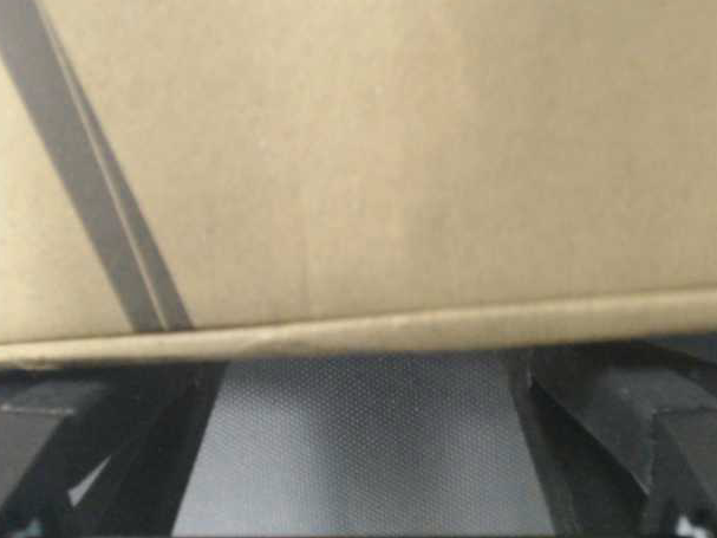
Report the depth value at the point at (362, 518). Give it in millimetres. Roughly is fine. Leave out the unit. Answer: 186
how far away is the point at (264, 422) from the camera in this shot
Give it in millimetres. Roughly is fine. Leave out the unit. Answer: 186
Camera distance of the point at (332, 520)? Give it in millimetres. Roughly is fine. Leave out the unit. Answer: 186
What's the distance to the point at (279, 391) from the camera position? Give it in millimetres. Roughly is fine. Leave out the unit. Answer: 186
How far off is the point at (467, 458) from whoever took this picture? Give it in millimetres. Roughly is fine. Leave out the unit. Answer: 183
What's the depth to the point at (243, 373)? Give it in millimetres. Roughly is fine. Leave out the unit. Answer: 186
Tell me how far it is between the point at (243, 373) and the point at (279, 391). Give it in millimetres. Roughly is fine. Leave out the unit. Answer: 10
